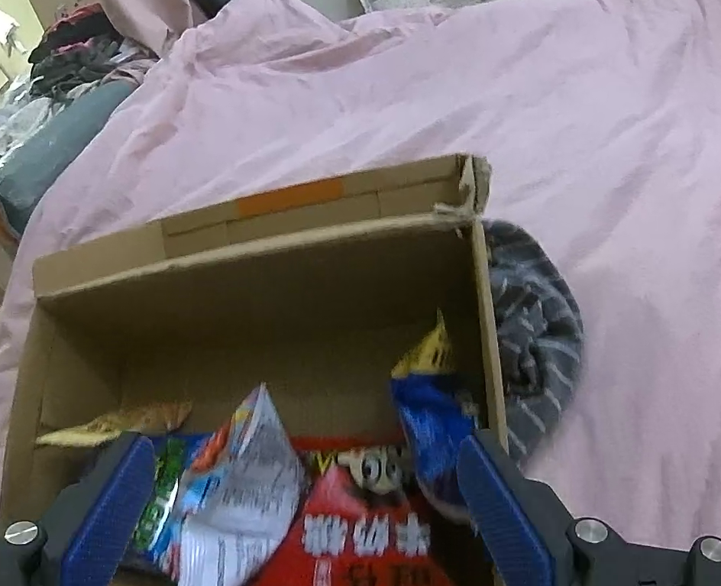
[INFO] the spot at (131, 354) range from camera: 13.5 inches.
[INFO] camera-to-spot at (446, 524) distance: 8.0 inches.
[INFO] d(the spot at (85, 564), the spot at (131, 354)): 12.1 inches.
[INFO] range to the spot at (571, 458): 10.1 inches.
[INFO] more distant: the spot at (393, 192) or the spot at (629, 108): The spot at (629, 108).
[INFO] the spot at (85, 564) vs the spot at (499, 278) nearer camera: The spot at (85, 564).
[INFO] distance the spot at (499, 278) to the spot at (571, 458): 4.9 inches.
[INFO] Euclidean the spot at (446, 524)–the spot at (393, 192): 10.4 inches.
